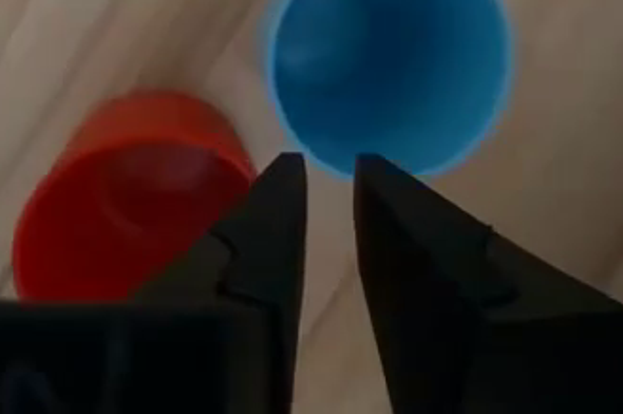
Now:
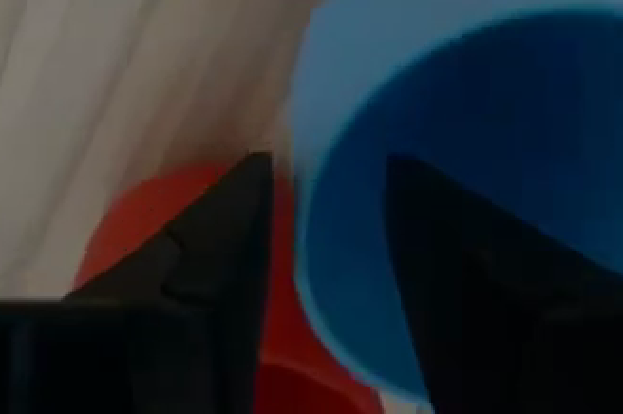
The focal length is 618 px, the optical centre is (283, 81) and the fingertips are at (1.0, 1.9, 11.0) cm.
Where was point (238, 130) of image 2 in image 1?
[190, 67]
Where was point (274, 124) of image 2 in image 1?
[216, 65]
